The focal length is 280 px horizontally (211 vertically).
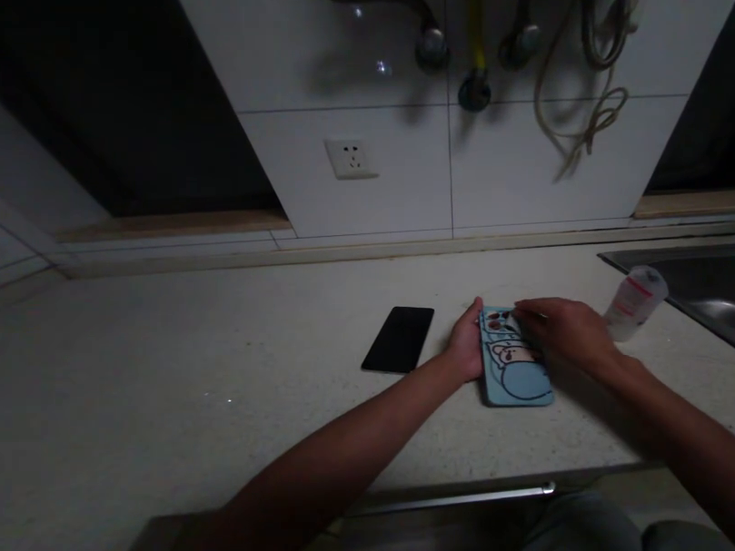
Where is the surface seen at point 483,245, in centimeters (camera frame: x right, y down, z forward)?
(28.8, -10.4, 67.4)

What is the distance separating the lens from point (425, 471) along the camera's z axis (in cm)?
24.5

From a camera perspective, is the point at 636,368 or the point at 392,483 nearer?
the point at 636,368

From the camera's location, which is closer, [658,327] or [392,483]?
[392,483]

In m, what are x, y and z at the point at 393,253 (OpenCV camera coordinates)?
(0.065, -0.071, 0.709)

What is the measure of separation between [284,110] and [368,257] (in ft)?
1.24

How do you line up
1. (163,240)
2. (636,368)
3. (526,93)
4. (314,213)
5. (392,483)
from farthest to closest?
1. (163,240)
2. (314,213)
3. (526,93)
4. (392,483)
5. (636,368)

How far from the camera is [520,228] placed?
2.094 ft

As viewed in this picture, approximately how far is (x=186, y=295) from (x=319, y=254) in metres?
0.28

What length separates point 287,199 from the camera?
26.46 inches

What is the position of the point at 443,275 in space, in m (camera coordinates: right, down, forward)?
(0.156, -0.001, 0.578)

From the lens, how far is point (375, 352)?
405mm

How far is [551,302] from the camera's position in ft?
0.91

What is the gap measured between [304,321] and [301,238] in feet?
1.01

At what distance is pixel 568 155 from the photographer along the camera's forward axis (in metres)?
0.51

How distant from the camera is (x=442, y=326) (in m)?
0.42

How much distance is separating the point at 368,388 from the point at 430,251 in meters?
0.46

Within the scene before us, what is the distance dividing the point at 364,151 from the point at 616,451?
0.70m

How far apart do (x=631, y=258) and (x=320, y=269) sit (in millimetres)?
738

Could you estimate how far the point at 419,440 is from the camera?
27.5 centimetres

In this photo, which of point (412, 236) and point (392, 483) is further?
point (412, 236)

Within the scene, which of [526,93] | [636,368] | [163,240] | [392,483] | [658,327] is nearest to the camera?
[636,368]

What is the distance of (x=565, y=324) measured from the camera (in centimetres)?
25.4
